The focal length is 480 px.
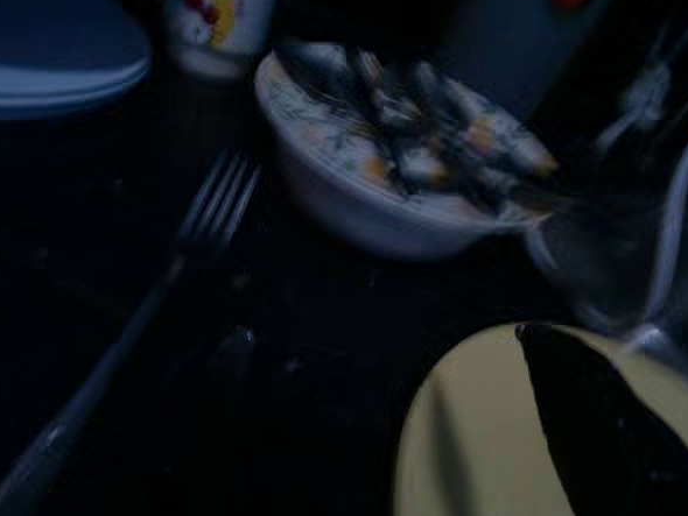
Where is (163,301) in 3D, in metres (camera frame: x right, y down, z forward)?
(-0.069, 0.017, 0.182)

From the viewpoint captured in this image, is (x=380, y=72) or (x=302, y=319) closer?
(x=302, y=319)

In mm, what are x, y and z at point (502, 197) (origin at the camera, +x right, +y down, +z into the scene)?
(78, -30, 232)

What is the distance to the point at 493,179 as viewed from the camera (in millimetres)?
239

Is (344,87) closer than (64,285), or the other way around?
(64,285)

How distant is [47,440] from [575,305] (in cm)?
27.5

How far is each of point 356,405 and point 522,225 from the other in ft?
0.383

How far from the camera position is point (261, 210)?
24.3 cm

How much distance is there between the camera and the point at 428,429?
161 mm

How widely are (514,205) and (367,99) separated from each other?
9.5cm

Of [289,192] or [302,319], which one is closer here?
[302,319]

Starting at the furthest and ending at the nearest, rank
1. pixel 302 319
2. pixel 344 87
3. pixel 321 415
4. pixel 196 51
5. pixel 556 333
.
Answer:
pixel 196 51 → pixel 344 87 → pixel 302 319 → pixel 321 415 → pixel 556 333

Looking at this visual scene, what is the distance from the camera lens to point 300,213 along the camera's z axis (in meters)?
0.251

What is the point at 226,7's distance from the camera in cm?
31.2

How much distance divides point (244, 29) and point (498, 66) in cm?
20.4

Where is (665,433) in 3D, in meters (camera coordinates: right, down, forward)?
(0.048, 0.026, 0.069)

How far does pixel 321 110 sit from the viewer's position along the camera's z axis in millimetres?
236

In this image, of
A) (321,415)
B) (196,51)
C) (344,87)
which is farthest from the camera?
(196,51)

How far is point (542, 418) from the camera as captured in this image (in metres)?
0.090

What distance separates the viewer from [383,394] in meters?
0.182

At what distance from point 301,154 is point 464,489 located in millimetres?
141

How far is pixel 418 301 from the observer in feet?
0.768

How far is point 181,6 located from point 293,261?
21.0 cm
